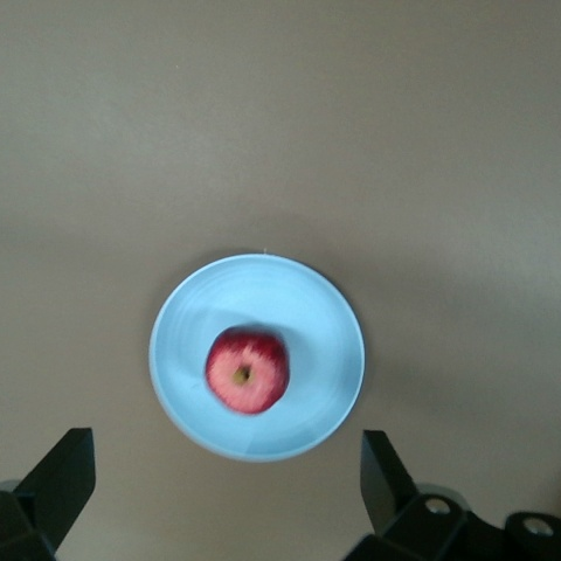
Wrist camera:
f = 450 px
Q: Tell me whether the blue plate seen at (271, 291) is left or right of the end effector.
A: Right
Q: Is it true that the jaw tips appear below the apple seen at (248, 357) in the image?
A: Yes
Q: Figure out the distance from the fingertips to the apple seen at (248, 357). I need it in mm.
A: 191 millimeters
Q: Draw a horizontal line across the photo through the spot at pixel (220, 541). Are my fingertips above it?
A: Yes
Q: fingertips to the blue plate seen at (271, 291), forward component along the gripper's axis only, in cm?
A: 26.5 centimeters
